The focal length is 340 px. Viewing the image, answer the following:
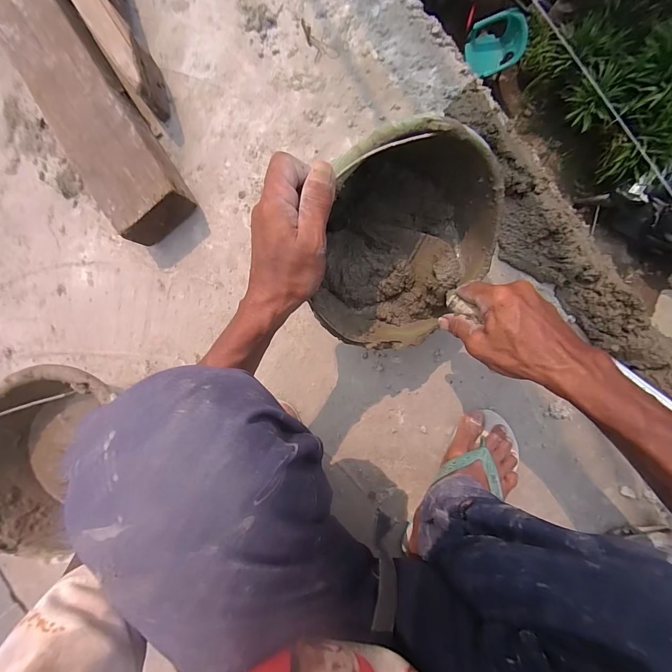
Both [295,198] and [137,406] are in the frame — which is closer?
[137,406]

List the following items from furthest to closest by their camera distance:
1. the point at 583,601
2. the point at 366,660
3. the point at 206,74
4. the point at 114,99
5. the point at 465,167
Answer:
the point at 206,74, the point at 114,99, the point at 465,167, the point at 366,660, the point at 583,601

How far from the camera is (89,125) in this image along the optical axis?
1.670 feet

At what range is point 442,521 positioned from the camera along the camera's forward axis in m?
0.408

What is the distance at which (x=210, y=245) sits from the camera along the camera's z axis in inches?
22.98

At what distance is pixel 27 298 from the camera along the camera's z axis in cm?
62.2

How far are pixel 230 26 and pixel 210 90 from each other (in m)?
0.108

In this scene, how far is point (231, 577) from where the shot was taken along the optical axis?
0.168 metres

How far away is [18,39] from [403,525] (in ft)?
3.136

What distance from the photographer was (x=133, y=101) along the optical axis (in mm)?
571

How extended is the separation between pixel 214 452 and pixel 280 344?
0.423 metres

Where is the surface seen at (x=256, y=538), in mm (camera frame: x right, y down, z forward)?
(-39, 99, 166)

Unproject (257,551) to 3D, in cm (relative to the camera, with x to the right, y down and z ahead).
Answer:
(-3.9, 10.9, 17.1)

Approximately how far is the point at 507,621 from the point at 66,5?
892 mm

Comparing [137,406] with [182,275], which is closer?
[137,406]

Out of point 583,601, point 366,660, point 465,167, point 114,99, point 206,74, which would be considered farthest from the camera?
point 206,74

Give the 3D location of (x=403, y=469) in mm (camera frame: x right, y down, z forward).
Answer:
(111, 219, 557)

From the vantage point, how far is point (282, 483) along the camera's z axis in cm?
17.3

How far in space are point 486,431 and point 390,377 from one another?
0.168 meters

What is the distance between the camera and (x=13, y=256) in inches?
24.33

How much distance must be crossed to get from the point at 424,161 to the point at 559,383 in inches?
12.32

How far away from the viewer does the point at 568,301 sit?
0.528 meters

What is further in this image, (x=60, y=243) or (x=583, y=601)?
(x=60, y=243)
